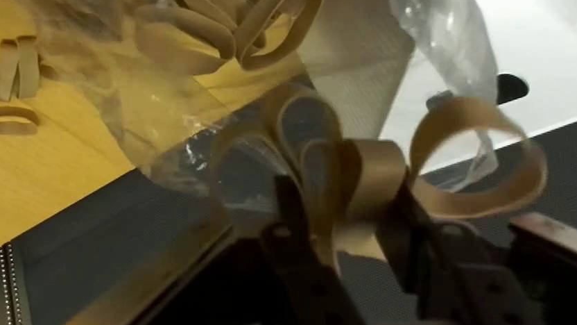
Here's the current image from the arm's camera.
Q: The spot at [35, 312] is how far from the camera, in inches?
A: 21.7 in
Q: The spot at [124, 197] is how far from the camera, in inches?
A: 21.7 in
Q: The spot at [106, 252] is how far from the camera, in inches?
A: 21.8 in
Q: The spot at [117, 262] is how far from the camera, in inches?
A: 21.5 in
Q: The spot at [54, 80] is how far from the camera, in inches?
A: 15.1 in
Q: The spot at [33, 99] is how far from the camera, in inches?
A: 15.4 in
